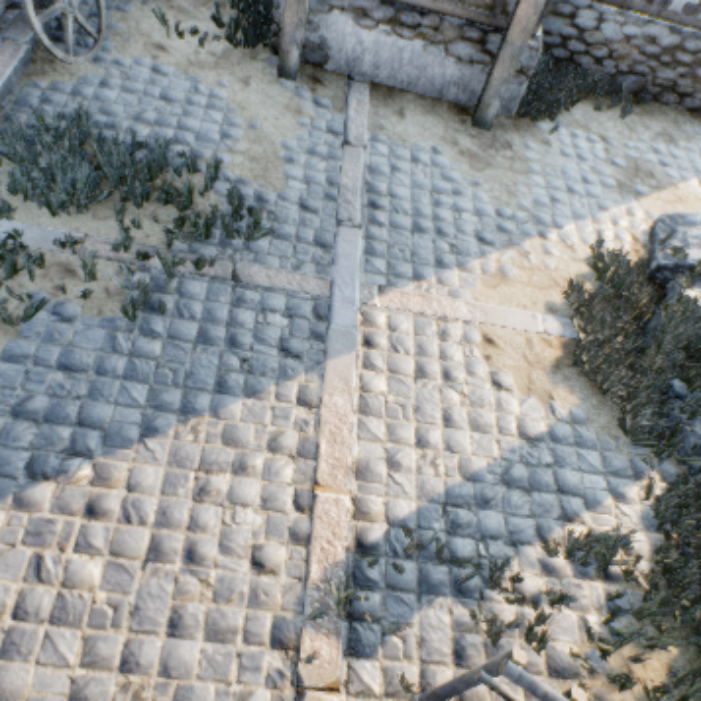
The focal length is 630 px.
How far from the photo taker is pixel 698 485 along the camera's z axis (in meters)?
5.44

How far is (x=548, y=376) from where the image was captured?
6148mm

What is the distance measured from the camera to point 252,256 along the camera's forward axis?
6355 millimetres

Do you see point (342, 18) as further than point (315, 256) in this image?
Yes

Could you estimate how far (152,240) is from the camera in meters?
6.22

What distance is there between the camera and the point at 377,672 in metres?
4.12

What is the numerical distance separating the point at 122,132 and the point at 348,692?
6160 mm

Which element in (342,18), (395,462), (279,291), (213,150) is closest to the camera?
(395,462)

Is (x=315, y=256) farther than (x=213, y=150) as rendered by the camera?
No

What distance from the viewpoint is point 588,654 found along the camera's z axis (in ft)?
14.7

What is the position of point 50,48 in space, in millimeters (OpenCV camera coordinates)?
(-3369, -3332, 7276)

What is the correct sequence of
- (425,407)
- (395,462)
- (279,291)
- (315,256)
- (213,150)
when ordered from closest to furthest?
(395,462)
(425,407)
(279,291)
(315,256)
(213,150)

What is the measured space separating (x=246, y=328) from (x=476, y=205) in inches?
133

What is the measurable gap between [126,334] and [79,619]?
243cm

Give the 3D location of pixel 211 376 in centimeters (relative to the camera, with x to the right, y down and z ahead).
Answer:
(-121, 24, 537)

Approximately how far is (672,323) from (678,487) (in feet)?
5.95

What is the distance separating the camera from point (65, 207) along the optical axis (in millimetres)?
6124

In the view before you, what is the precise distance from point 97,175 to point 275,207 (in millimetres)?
1803

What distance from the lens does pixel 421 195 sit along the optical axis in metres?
7.51

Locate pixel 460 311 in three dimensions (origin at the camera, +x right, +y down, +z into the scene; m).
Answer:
(1.10, -0.36, 6.45)

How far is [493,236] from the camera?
7307mm

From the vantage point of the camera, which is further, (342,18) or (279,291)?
(342,18)

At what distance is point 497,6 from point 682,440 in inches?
218
